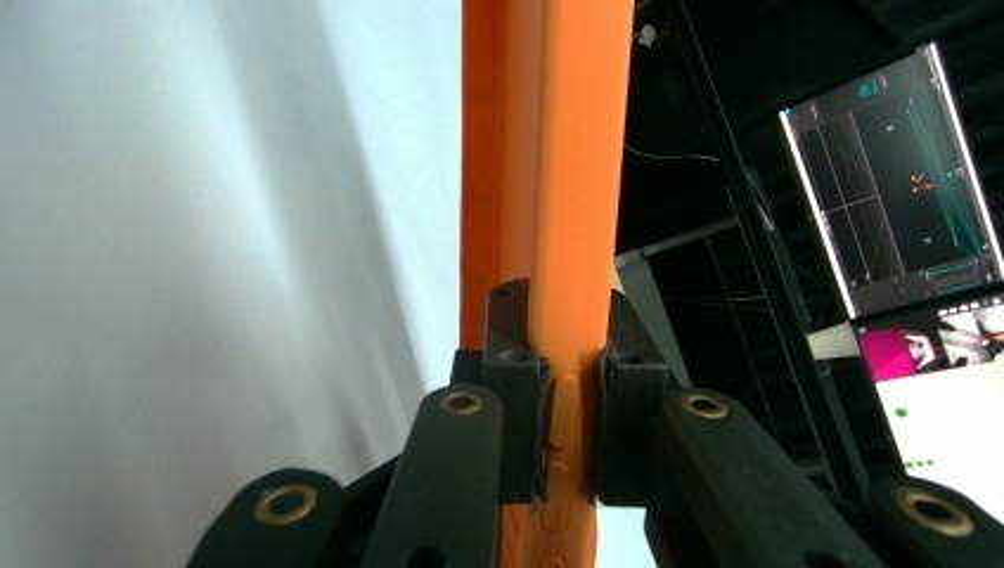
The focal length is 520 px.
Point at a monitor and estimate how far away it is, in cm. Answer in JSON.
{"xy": [872, 136], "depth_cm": 110.5}
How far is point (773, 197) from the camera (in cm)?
129.4
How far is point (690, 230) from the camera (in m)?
1.504
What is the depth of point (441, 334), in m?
0.211
